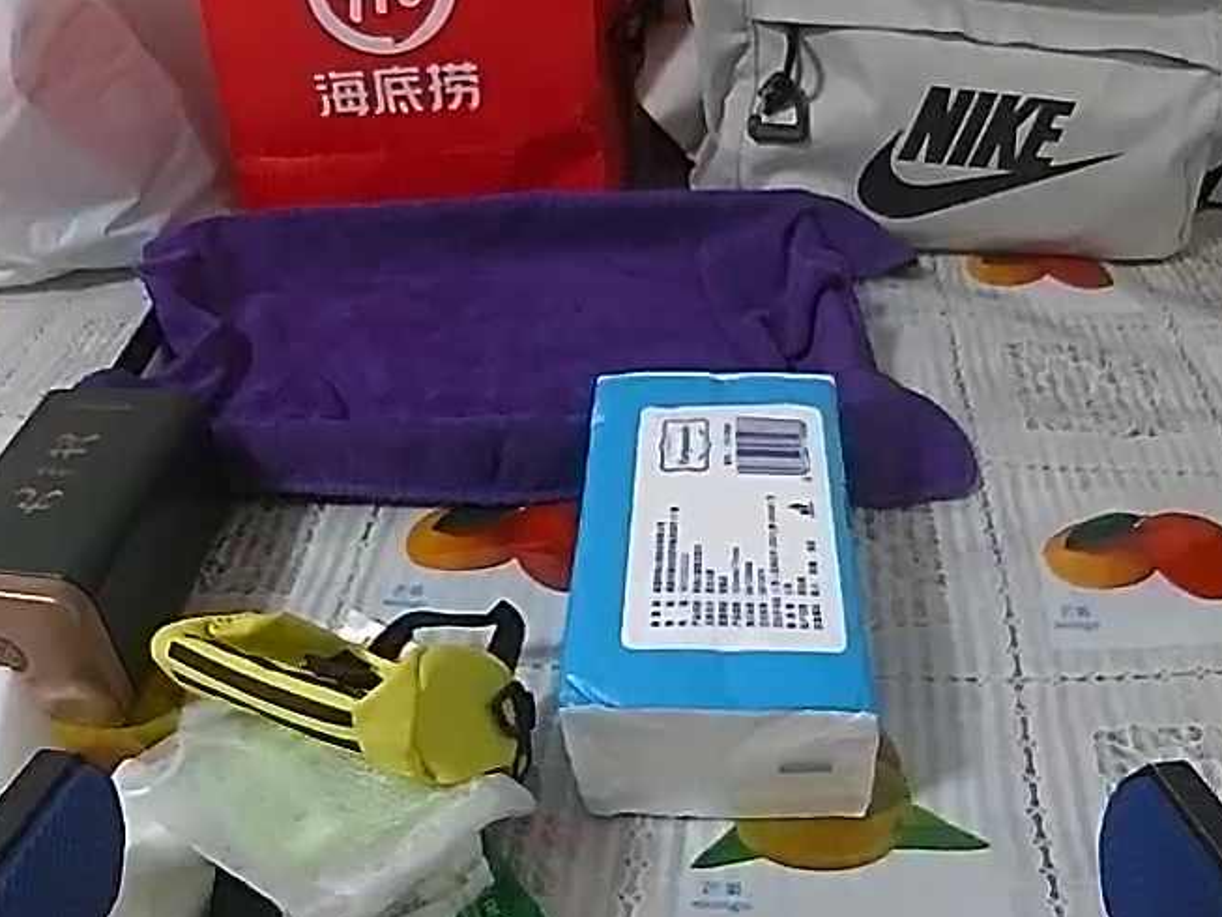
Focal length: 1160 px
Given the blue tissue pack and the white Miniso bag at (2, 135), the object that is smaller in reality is the blue tissue pack.
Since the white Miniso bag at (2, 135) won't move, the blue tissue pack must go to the left in the image to meet it.
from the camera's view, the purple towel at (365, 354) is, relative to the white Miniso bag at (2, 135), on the right.
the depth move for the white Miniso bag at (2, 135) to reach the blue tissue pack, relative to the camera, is closer
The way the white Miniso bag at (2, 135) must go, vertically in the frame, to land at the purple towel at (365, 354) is down.
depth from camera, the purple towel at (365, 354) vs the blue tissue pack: farther
